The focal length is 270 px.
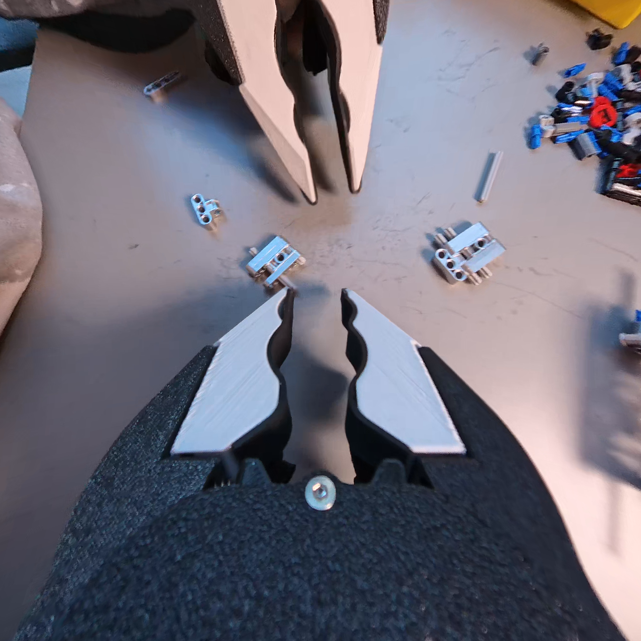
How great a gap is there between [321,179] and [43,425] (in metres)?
0.226

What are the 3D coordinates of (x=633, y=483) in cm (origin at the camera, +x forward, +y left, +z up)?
(14.0, -16.3, -8.5)

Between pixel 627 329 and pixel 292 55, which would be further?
pixel 292 55

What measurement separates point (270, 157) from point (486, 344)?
0.189m

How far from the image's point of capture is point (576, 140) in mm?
182

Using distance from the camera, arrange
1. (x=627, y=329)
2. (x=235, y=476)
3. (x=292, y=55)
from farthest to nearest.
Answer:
(x=292, y=55)
(x=627, y=329)
(x=235, y=476)

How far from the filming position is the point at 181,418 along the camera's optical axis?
70 millimetres

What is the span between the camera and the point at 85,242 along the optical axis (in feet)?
0.587

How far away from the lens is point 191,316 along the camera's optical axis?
0.167 m

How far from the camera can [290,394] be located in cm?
15.5

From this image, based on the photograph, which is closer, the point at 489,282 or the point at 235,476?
the point at 235,476

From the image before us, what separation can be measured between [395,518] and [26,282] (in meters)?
0.243

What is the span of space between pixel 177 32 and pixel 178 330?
24.2cm

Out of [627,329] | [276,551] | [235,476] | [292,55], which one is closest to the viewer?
[276,551]

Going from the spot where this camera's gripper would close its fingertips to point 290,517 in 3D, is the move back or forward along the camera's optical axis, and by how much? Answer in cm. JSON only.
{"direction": "back", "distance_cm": 10.4}

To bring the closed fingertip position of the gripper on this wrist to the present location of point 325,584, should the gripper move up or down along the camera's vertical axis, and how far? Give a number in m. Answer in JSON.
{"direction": "down", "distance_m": 0.055}

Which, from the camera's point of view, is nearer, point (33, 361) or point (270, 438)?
point (270, 438)

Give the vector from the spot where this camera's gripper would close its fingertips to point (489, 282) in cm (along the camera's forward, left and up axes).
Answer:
(1.4, -10.5, 0.9)

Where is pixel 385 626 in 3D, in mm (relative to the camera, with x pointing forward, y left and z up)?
(38, -9, -43)

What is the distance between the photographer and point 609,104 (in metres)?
0.185

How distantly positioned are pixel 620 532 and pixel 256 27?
0.299 meters

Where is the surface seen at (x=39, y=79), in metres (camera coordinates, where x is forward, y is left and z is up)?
(0.210, 0.219, 0.188)

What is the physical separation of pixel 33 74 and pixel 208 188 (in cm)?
18.1

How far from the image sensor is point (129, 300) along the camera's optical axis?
170mm

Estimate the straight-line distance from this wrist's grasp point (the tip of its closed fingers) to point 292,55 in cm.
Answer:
19.6

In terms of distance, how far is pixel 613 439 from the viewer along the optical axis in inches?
5.71

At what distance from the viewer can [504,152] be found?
0.610 ft
